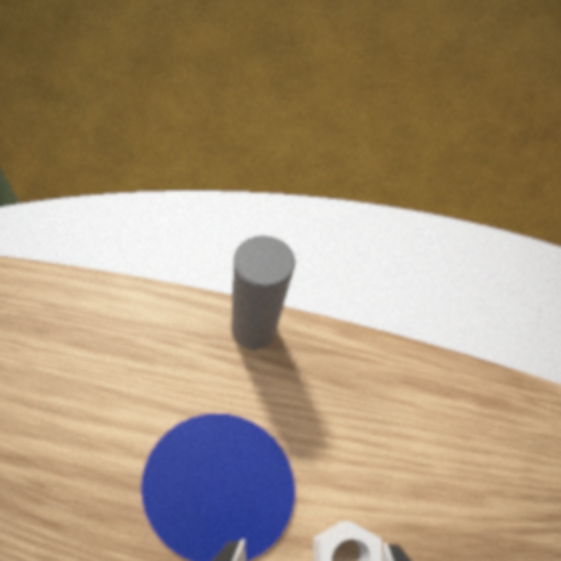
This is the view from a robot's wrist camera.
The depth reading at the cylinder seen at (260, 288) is 190mm.
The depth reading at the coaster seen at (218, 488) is 211mm.
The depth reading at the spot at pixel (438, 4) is 396mm.
